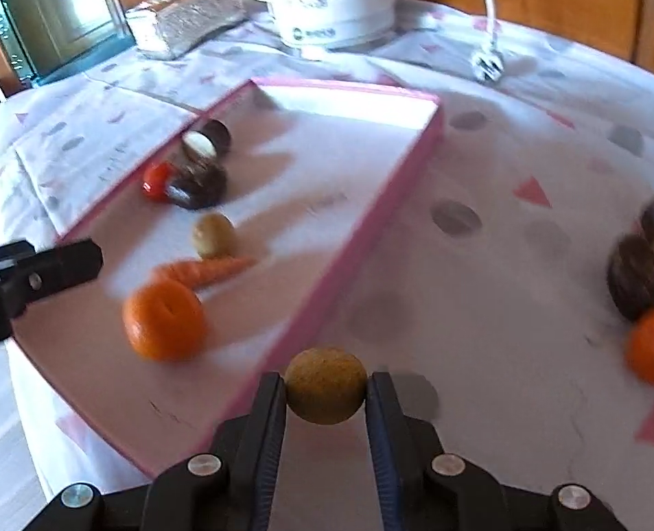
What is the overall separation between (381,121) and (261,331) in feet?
0.661

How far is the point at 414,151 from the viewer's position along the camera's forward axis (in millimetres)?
252

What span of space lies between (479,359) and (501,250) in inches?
2.82

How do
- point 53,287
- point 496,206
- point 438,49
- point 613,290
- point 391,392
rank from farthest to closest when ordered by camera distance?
point 438,49 > point 496,206 > point 613,290 > point 53,287 > point 391,392

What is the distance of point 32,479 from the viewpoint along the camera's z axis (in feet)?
2.172

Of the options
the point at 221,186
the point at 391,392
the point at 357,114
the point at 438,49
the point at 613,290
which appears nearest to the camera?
the point at 391,392

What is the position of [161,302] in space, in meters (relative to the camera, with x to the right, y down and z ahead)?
(-0.078, 0.018, 0.188)

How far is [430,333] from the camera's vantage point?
0.647 ft

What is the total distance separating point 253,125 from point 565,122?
0.864ft

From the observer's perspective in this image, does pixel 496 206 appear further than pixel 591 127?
No

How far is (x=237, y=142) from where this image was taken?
336 millimetres

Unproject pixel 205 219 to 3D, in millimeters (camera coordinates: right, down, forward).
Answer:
(-71, -27, 239)

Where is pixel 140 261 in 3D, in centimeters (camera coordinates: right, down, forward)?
(-12.3, -0.3, 25.8)

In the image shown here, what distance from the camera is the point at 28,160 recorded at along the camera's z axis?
436 mm

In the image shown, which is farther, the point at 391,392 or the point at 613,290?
the point at 613,290

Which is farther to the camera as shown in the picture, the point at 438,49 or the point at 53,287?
the point at 438,49

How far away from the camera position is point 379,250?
235 millimetres

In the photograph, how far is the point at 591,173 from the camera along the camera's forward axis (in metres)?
0.259

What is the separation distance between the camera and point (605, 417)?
0.155m

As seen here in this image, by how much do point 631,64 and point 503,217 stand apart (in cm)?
30.0

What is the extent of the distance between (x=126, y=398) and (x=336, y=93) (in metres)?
0.274

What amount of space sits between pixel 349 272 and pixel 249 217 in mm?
89

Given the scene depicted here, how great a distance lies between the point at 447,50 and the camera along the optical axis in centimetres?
41.7
